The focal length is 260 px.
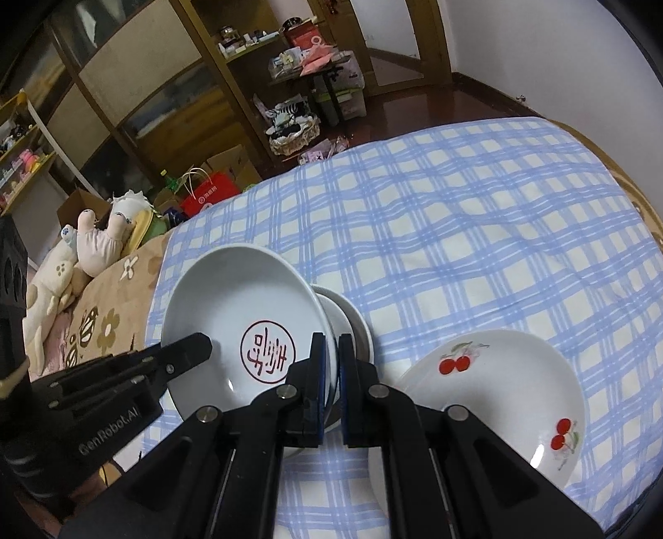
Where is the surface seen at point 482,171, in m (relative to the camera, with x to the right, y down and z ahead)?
(0.217, -0.142, 0.303)

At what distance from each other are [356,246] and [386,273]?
55 millimetres

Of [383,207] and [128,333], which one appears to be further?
[128,333]

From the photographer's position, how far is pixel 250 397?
14.6 cm

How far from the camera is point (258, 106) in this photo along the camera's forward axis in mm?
1169

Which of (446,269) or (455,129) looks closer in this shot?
(446,269)

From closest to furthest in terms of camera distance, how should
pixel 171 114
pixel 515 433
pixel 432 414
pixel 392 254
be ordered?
pixel 432 414, pixel 515 433, pixel 392 254, pixel 171 114

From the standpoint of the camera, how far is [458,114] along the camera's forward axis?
125.3 cm

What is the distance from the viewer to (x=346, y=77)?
3.767 ft

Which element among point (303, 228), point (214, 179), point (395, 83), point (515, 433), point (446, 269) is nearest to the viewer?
point (515, 433)

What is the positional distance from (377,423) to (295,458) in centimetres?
19.3

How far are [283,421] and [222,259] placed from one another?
10.0 centimetres

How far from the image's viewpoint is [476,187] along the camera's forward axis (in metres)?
0.294

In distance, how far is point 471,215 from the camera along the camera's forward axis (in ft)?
0.897

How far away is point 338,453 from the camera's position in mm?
189

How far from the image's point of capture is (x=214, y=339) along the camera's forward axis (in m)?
0.154

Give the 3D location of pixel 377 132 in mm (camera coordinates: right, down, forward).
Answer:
(261, -785, 1299)

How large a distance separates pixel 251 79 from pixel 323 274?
1.370 m

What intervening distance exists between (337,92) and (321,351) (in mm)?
1547

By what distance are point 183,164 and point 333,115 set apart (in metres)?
0.930

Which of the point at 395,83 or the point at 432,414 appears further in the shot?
the point at 395,83

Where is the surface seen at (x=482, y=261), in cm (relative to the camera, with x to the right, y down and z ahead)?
(15.7, -0.9, 23.5)

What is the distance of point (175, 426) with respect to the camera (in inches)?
9.52
